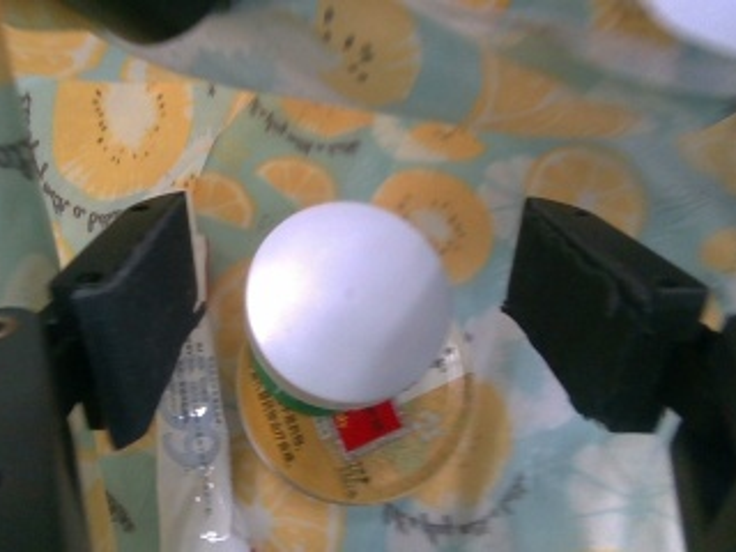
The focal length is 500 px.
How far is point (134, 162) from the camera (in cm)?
18.5
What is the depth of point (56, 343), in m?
0.077
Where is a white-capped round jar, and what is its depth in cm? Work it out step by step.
Pixel: (348, 293)
Opposite edges: (322, 205), (372, 404)
Size in the image = √((372 − 322)² + (404 − 205)²) = 205 px
Actual size ≈ 4.1 cm
Distance = focal length × actual size / size in the image = 500 × 4.1 / 205 = 10.0 cm
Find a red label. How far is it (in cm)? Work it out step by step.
Pixel: (364, 424)
Opposite edges: (339, 435), (396, 412)
Size in the image = √((396 − 339)² + (435 − 412)²) = 61 px
Actual size ≈ 1.8 cm
Distance = focal length × actual size / size in the image = 500 × 1.8 / 61 = 14.8 cm
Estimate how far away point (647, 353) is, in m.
0.079
